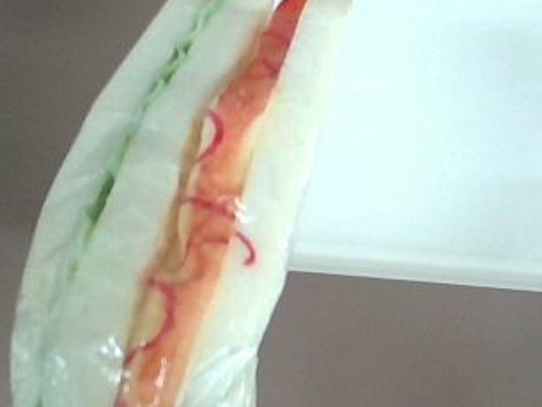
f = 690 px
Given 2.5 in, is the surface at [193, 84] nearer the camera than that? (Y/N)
N.

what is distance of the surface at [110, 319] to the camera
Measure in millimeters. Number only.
113

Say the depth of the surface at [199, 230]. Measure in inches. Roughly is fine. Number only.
5

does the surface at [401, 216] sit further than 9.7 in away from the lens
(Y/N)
Y.

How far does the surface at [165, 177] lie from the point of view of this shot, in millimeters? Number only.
129

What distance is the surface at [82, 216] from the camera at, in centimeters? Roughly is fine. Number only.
13

